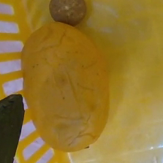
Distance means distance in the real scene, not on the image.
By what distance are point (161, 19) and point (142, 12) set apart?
0.015m

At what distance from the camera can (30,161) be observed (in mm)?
210

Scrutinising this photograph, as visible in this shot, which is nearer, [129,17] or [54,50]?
[54,50]

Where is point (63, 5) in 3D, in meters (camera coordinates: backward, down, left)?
(-0.213, -0.057, 0.013)

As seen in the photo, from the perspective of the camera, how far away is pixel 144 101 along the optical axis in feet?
0.770

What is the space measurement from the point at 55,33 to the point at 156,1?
0.088 m

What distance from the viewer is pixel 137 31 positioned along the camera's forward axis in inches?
8.93

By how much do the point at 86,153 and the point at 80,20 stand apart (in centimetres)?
11.4

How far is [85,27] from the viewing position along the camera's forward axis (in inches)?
9.17

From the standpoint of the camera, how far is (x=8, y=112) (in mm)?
133

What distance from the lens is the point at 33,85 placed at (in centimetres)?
19.1

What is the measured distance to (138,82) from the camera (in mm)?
233

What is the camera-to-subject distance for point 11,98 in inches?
5.60

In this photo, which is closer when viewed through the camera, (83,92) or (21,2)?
(83,92)

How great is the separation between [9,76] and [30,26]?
0.189 feet

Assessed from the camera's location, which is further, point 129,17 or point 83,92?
point 129,17

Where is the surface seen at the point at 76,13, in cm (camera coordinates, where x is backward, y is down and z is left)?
(-21.4, -5.1, 0.4)

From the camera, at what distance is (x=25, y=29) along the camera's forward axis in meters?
0.238

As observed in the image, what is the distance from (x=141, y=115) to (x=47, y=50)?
0.100 metres

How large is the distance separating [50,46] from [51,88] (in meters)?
0.027

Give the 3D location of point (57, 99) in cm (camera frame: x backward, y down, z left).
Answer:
(-18.6, 1.1, 1.5)
